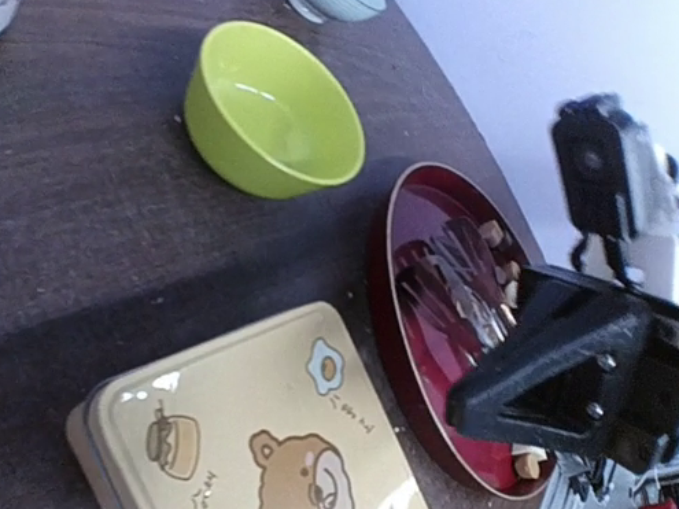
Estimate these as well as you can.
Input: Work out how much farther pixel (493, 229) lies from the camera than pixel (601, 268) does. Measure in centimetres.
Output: ~26.9 centimetres
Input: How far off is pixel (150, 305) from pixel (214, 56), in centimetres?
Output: ~14.0 centimetres
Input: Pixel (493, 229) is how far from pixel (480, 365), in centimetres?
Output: ~33.1 centimetres
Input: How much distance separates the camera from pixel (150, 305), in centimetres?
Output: ~19.3 centimetres
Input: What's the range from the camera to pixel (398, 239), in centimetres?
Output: ~35.2 centimetres
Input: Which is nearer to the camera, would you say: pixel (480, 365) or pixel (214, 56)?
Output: Pixel (480, 365)
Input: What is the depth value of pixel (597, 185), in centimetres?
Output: ~15.7 centimetres
